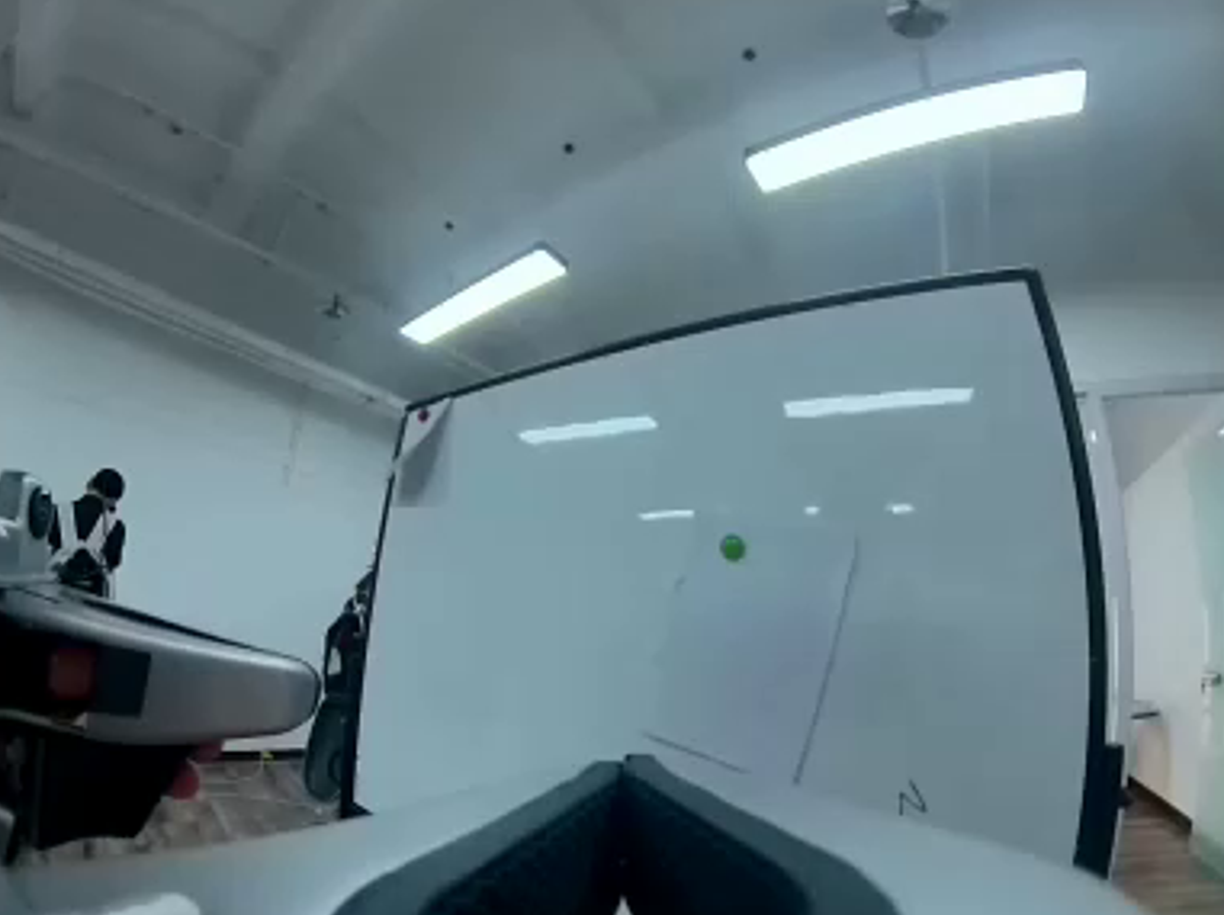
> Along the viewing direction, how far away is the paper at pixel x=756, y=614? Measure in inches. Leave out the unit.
22
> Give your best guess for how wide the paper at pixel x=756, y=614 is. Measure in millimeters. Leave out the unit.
199
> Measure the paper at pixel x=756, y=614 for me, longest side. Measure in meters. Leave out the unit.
0.30
